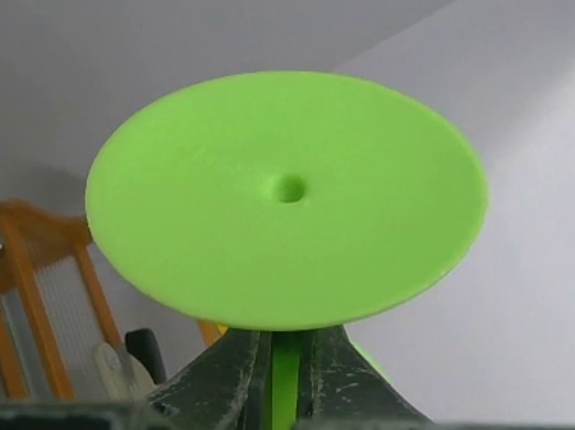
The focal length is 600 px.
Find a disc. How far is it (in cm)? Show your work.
Location: (288, 201)
Edge pixels: (87, 201), (486, 201)
Apparent size = 486 - 87 = 399 px
True size: about 7.1 cm
Distance from the camera = focal length * true size / apparent size = 600 * 7.1 / 399 = 10.7 cm
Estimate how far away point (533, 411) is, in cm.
69.3
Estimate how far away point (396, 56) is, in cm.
82.0
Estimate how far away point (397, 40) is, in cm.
82.5
